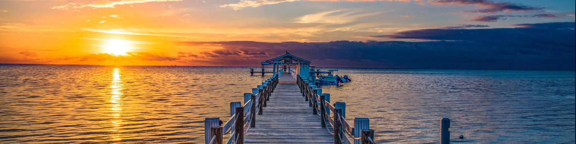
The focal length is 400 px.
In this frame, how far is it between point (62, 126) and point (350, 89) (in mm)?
34902

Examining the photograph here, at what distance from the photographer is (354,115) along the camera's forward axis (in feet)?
72.8

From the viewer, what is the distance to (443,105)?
28.6 meters

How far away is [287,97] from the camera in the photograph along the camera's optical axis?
1927cm

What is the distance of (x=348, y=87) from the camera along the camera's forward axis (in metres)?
53.1

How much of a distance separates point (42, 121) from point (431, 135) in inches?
683

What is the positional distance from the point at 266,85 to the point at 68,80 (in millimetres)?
59152

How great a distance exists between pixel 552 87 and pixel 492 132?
48.0 metres

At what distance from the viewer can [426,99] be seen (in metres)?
33.6

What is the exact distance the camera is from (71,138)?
49.0 feet

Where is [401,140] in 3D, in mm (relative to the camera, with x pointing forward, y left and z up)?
(15141, -4279, -2572)

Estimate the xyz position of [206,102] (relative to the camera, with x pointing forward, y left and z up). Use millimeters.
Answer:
(29047, 5870, -2207)

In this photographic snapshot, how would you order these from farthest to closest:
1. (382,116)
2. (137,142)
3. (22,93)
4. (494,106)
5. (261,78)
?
(261,78) > (22,93) > (494,106) > (382,116) > (137,142)

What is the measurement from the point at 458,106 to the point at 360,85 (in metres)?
29.8

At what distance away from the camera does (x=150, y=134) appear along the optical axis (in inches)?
627

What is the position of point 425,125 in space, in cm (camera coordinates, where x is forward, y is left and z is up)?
(1872, -640, -250)

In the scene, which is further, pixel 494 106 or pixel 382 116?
pixel 494 106

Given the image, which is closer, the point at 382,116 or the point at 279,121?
the point at 279,121

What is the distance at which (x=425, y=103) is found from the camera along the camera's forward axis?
1182 inches

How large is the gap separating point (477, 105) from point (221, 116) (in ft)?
61.6

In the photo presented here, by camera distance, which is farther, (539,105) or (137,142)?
(539,105)

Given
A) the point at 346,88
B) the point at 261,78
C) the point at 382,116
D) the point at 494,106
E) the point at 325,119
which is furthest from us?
the point at 261,78

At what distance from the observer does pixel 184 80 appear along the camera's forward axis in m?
72.8
